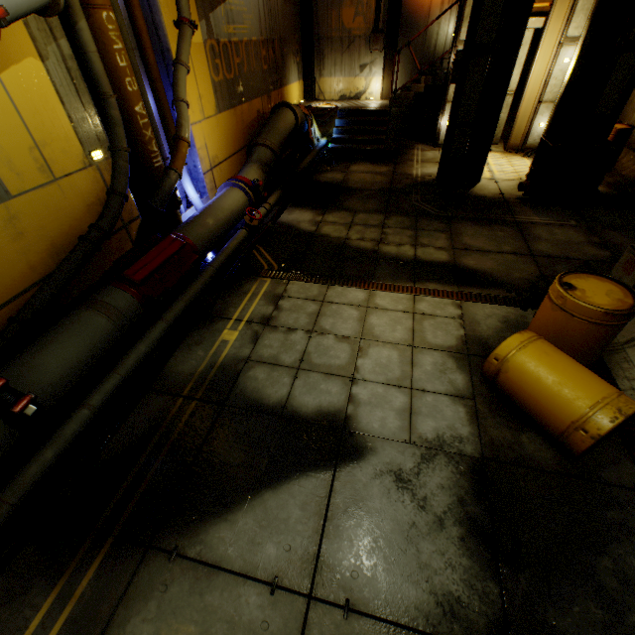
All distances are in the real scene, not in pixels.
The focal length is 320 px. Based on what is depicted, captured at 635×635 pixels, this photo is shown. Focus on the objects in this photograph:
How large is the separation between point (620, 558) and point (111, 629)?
4201mm

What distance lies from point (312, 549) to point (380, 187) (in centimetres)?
901

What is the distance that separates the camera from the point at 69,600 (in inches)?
102

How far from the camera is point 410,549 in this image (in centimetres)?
279

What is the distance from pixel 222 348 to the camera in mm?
4664

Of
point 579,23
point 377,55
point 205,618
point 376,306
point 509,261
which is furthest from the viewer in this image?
point 377,55

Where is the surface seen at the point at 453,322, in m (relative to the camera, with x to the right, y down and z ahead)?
(2.12, 0.08, 4.93)

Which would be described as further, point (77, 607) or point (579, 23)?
point (579, 23)

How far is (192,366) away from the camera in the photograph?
4.43 metres

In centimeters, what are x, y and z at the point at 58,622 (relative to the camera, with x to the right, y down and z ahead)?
(-205, 241, 250)

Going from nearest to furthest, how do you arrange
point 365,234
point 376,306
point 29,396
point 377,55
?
point 29,396, point 376,306, point 365,234, point 377,55

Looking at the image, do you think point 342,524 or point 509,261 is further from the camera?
point 509,261

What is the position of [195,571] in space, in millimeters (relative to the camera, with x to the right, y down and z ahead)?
(-1040, 2178, 2717)

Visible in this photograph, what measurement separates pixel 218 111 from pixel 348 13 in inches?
341

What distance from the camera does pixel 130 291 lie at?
4.61 meters

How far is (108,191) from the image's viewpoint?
5.17 m

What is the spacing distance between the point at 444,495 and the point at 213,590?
2.22 metres

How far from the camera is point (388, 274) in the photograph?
5.97 meters

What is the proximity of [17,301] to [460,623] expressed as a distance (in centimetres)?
599

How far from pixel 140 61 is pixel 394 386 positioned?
7.61m

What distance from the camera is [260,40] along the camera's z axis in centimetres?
972

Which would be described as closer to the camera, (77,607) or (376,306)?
(77,607)

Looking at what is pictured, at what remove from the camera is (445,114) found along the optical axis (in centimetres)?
1159
